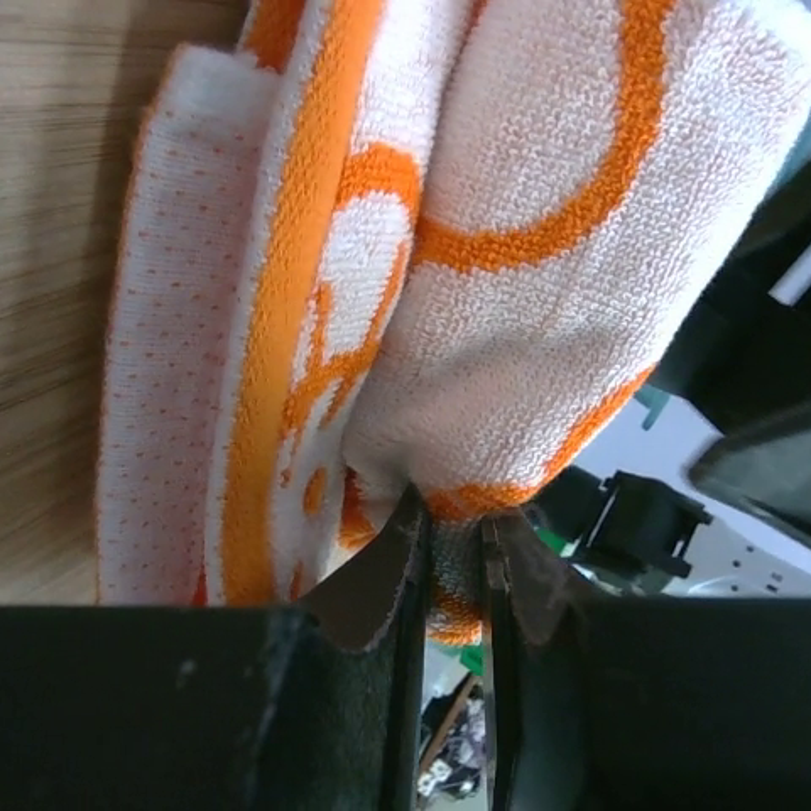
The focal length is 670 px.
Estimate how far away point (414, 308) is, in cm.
11.8
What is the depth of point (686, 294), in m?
0.114
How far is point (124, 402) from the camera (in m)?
0.087
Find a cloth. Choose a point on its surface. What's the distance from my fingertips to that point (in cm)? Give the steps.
Where the fingertips would meet: pixel (459, 490), depth ≈ 14.9 cm
Cloth: pixel (605, 139), depth ≈ 10.1 cm
Forward = object depth − fingertip depth = 10.1 − 14.9 = -4.8 cm
Right of the fingertips ≈ 2.3 cm
Down from the fingertips ≈ -5.9 cm
Total distance = √(forward² + right² + down²) = √((-4.8)² + 2.3² + (-5.9)²) = 7.9 cm
